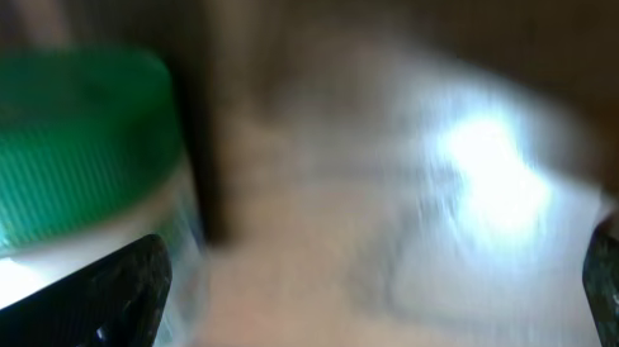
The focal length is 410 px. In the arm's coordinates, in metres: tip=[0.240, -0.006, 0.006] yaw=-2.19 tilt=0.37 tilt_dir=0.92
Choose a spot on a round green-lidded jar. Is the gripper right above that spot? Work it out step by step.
Round green-lidded jar: pixel (80, 180)
Where the gripper would land: (400, 218)
Error right in the picture ≈ -0.056 m
Error up in the picture ≈ 0.025 m
Picture right, in the arm's axes = (cos(yaw), sin(yaw)) = (cos(-2.19), sin(-2.19)) = (-0.580, -0.814)
Picture up, in the arm's axes = (-sin(yaw), cos(yaw)) = (0.814, -0.580)
Move = error right × picture right + error up × picture up = -0.056 × (-0.580, -0.814) + 0.025 × (0.814, -0.580) = (0.053, 0.031) m
Goal = tip + move = (0.240, -0.006) + (0.053, 0.031) = (0.293, 0.025) m
Distance to move = √(0.053² + 0.031²) = 0.061 m
Lined up (within 0.02 m)? 0.061 ≥ 0.02, so no
